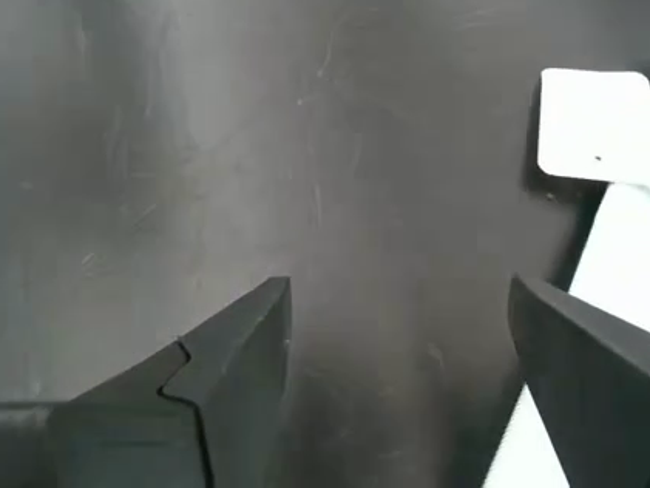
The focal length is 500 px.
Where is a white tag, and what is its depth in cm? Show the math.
Pixel: (595, 147)
Endpoints: (540, 123), (645, 128)
Size in pixels = sqrt((645 - 540)**2 + (128 - 123)**2) = 105 px
True size ~ 3.3 cm
Depth = focal length * true size / size in pixels = 500 * 3.3 / 105 = 15.7 cm
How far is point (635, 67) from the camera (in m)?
0.19
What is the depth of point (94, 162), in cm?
16.6
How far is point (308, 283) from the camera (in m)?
0.16
